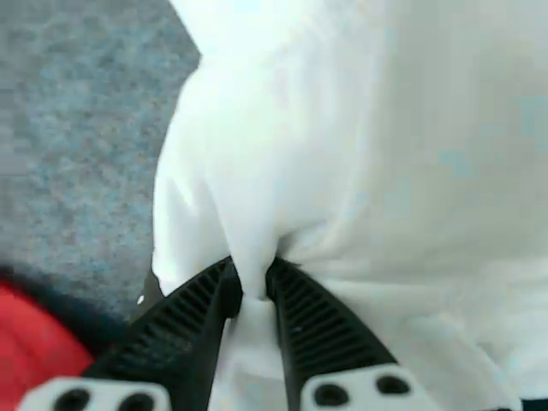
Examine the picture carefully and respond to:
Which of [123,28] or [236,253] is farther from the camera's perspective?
[236,253]

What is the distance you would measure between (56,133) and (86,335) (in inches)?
2.61

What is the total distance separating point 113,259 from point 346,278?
2.66 inches

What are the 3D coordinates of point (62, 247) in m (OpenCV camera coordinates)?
(-0.055, 0.012, 0.106)

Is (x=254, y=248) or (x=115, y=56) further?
(x=254, y=248)

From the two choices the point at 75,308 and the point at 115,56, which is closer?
the point at 115,56

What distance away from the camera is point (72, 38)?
0.08 m

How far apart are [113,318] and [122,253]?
0.03 metres

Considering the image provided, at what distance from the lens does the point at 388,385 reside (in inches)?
3.07

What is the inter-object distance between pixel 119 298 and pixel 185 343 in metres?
0.04

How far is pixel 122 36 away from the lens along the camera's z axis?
3.20 inches

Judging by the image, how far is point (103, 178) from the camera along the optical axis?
0.316 ft

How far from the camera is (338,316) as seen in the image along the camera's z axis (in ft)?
0.32

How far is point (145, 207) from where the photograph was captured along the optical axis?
3.95 inches

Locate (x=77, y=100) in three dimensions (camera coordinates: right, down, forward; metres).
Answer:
(-0.042, -0.023, 0.087)

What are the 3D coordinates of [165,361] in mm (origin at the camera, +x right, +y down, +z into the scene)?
(-21, 35, 85)

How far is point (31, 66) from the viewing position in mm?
84

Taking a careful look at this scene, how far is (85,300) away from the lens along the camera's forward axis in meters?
0.12

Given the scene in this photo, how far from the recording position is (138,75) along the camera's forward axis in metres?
0.09

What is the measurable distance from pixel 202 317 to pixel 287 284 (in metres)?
0.03

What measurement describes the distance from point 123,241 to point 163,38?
0.174 feet
